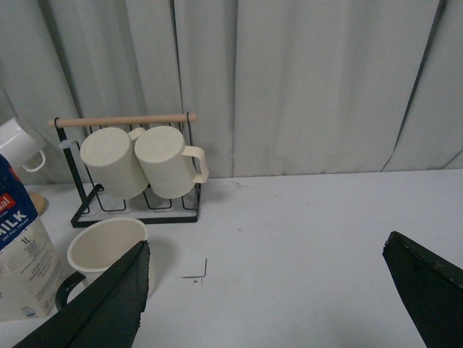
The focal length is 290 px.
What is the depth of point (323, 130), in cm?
56.9
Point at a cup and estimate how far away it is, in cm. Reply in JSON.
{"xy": [163, 152], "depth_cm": 41.4}
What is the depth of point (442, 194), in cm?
56.8
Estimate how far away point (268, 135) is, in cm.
56.6
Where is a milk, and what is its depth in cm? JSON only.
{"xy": [32, 271], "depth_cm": 33.1}
